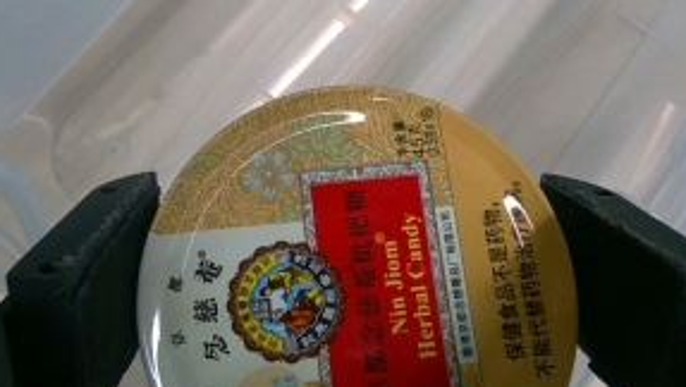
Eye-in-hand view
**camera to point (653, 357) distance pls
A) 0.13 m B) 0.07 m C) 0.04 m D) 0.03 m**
B)

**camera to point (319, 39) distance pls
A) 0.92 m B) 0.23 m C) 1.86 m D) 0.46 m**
B)

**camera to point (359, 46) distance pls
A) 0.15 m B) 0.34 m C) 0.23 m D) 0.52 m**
C)

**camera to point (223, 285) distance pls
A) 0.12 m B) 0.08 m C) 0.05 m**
B)

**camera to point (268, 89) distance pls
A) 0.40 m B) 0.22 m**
B)

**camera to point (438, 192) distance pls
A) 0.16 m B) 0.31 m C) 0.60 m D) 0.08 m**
D)

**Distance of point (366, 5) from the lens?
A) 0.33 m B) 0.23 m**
B)

